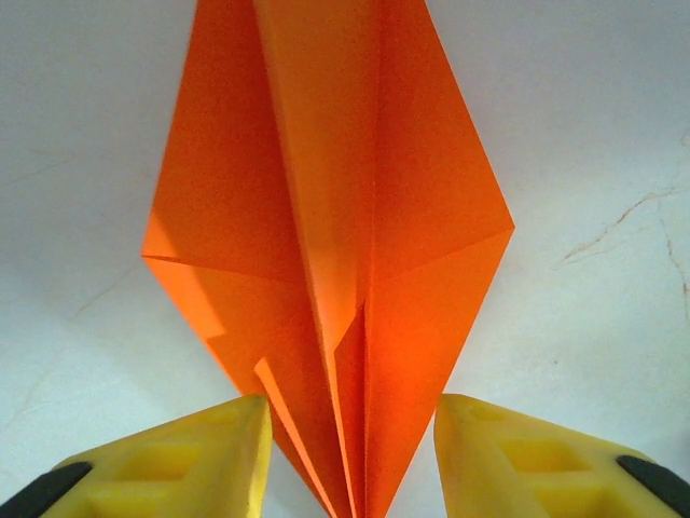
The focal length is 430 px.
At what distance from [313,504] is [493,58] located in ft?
0.554

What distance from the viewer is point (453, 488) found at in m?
0.080

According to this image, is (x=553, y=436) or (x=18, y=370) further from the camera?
(x=18, y=370)

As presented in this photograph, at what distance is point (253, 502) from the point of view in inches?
3.17

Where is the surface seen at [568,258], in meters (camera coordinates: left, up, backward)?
(-0.077, 0.000, -0.146)

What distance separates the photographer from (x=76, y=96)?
0.139 m

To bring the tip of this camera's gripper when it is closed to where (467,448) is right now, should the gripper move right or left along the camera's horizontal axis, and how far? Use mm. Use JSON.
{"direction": "right", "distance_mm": 19}

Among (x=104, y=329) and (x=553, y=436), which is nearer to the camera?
(x=553, y=436)

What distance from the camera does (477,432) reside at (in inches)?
2.81

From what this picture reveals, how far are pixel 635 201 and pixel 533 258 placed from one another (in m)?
0.040

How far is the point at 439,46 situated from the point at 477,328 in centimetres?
9.2

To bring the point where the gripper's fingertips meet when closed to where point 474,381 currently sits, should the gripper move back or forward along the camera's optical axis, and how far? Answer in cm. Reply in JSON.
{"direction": "forward", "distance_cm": 5.7}

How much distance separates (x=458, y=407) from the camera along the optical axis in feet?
0.266

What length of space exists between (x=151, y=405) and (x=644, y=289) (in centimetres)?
17.9

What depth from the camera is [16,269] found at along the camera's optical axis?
0.476ft

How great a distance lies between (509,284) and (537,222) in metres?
0.023

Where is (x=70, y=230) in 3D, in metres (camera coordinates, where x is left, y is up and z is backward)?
(0.094, 0.010, -0.144)

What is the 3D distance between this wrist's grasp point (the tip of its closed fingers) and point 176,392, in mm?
85

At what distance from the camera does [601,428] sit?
0.153 m

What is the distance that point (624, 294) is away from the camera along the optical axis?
0.148 m

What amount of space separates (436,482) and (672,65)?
165 mm

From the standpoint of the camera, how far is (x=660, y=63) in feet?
0.457

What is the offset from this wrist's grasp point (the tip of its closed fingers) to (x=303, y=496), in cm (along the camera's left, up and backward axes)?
(1.7, -5.3, -6.2)

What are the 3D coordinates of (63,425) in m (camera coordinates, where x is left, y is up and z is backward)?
(0.102, -0.060, -0.151)

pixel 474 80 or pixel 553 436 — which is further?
pixel 474 80
